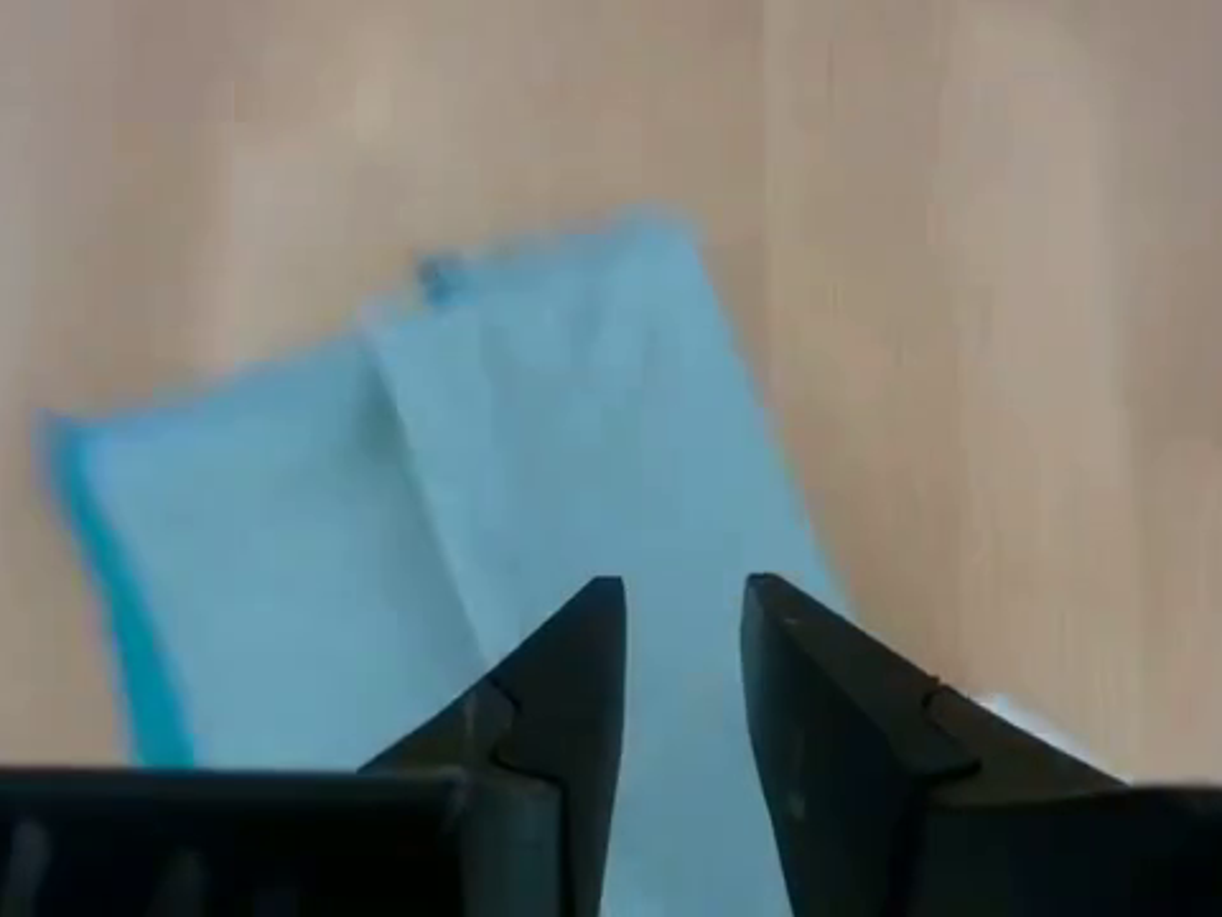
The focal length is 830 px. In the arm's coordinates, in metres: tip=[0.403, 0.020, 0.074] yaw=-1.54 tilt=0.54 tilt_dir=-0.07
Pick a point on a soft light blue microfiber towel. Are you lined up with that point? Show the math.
Soft light blue microfiber towel: pixel (342, 518)
Where the gripper would land: (635, 616)
Gap right in the picture ≈ -0.066 m
Gap up in the picture ≈ 0.022 m
Picture right, in the arm's axes = (cos(yaw), sin(yaw)) = (cos(-1.54), sin(-1.54)) = (0.031, -1.000)
Picture up, in the arm's axes = (-sin(yaw), cos(yaw)) = (1.000, 0.031)
Move = gap right · picture right + gap up · picture up = -0.066 · (0.031, -1.000) + 0.022 · (1.000, 0.031) = (0.020, 0.067) m
Target = tip + move = (0.403, 0.020) + (0.020, 0.067) = (0.423, 0.087) m
Length of the move = √(0.020² + 0.067²) = 0.070 m
Lined up (within 0.02 m)? 0.070 ≥ 0.02, so no
